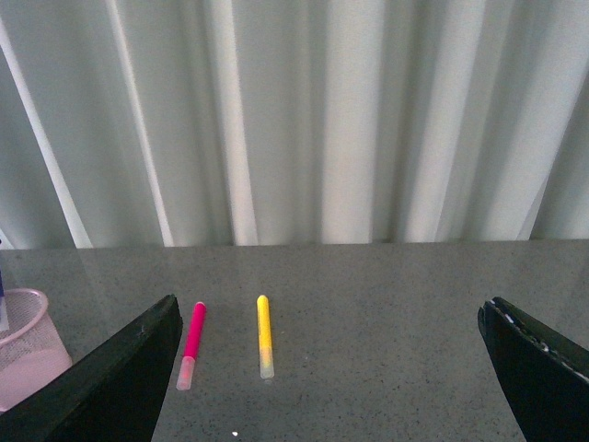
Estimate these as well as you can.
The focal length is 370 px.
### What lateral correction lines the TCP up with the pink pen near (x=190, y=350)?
Left: 135 mm.

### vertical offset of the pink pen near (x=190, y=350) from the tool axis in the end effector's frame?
Down: 282 mm.

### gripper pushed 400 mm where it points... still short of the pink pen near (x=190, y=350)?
No.

